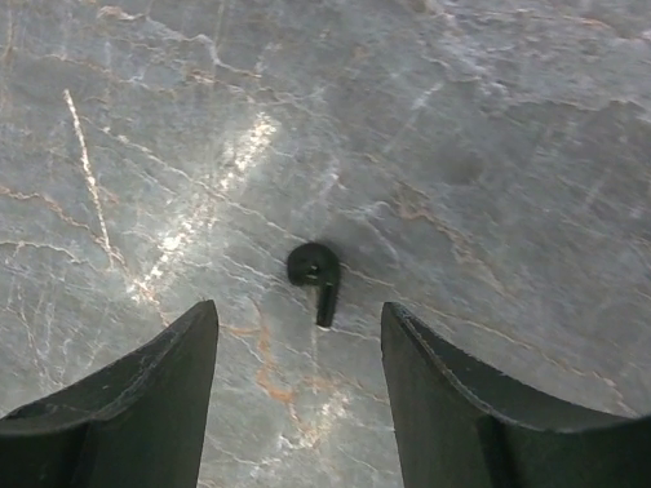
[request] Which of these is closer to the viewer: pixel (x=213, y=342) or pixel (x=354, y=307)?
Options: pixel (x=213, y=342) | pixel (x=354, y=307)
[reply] pixel (x=213, y=342)
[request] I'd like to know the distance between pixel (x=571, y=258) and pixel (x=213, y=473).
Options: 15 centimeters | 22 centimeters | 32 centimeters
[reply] 15 centimeters
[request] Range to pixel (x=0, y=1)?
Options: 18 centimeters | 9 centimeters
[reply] 18 centimeters
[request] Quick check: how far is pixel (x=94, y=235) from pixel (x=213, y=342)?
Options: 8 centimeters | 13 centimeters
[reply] 8 centimeters
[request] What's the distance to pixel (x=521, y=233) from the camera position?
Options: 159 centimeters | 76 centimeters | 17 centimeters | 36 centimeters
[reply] 17 centimeters
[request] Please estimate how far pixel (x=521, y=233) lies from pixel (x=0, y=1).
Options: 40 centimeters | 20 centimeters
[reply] 20 centimeters
